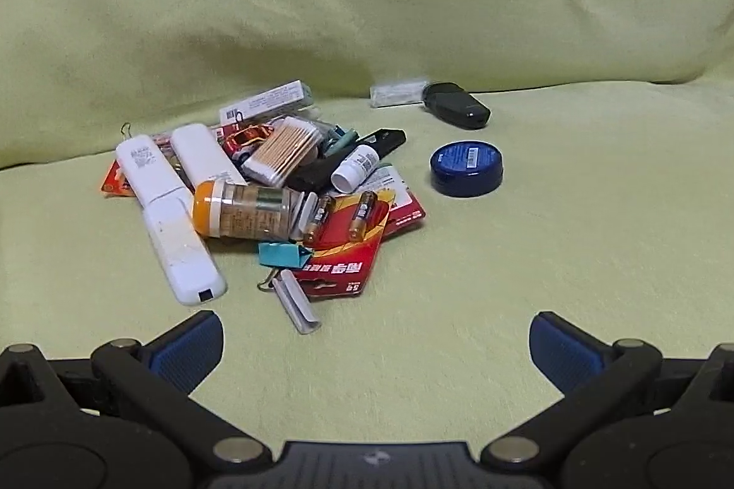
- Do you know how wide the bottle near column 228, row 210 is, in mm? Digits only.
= 43
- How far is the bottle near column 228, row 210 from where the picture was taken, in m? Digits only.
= 0.354
